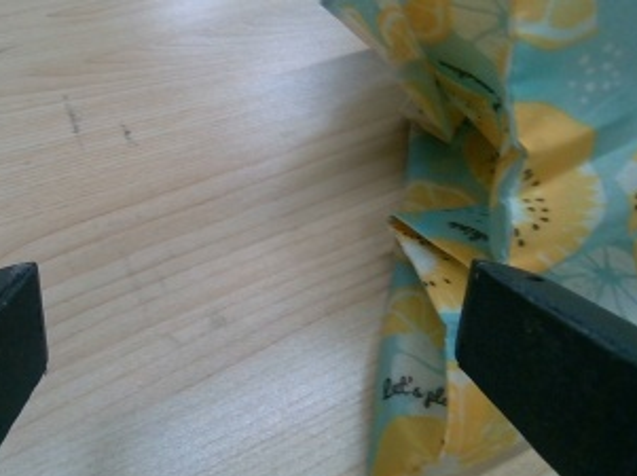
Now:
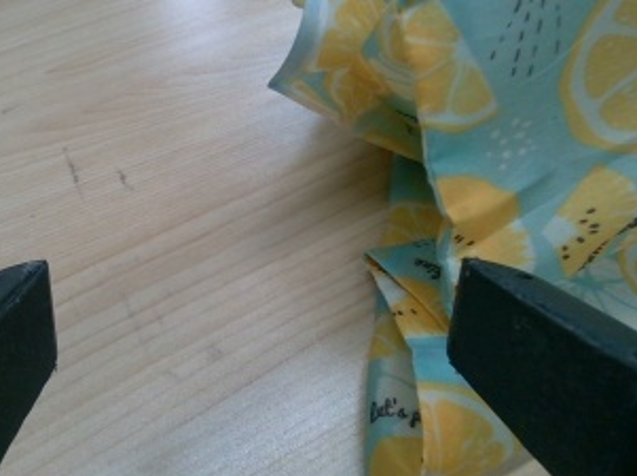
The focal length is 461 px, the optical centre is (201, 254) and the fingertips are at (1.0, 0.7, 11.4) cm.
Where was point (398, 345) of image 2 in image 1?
[418, 323]
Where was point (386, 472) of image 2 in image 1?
[398, 451]
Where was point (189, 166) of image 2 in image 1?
[198, 128]
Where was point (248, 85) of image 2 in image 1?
[263, 54]
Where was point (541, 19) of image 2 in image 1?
out of view
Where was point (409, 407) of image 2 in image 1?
[425, 387]
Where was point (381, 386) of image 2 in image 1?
[398, 363]
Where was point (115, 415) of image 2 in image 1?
[109, 376]
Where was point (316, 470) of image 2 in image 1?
[319, 445]
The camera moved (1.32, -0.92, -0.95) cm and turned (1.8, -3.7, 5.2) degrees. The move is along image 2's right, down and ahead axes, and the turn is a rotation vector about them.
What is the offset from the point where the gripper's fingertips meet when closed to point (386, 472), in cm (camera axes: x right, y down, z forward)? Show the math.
Match in image 1: (398, 451)
Lens distortion: small
With the camera's turn undone = (398, 451) rotated by (-1.8, 3.7, -5.2) degrees = (456, 454)
Parallax in x = 456 − 386 = 70 px
Pixels from centre = 456 − 201 = 255 px
Depth = (focal length × move right − pixels from centre × move ahead) / parallax = (461 × 1.32 − 255 × (-0.95)) / 70 = (608.52 − (-242.25)) / 70 = 850.77 / 70 = 12.2 cm
Right of the camera = (x − centre x) × depth / focal length = (386 − 201) × 12.2 / 461 = 4.9 cm
Down from the camera = (y − centre y) × depth / focal length = (472 − 254) × 12.2 / 461 = 5.8 cm
From the fingertips = (right, down, depth) − fingertips = (4.9, 5.8, 12.2) − (1.0, 0.7, 11.4) = (3.9, 5.1, 0.8) cm
If I closed now, would that point be between the fingertips? no
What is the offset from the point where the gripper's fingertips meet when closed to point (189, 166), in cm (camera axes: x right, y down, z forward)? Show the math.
Match in image 1: (198, 128)
Lens distortion: small
With the camera's turn undone = (198, 128) rotated by (-1.8, 3.7, -5.2) degrees = (217, 143)
Parallax in x = 217 − 189 = 28 px
Pixels from centre = 217 − 201 = 16 px
Depth = (focal length × move right − pixels from centre × move ahead) / parallax = (461 × 1.32 − 16 × (-0.95)) / 28 = (608.52 − (-15.2)) / 28 = 623.72 / 28 = 22.3 cm
Right of the camera = (x − centre x) × depth / focal length = (189 − 201) × 22.3 / 461 = -0.6 cm
Down from the camera = (y − centre y) × depth / focal length = (166 − 254) × 22.3 / 461 = -4.3 cm
From the fingertips = (right, down, depth) − fingertips = (-0.6, -4.3, 22.3) − (1.0, 0.7, 11.4) = (-1.6, -5.0, 10.9) cm
If I closed now, would that point be between the fingertips? no
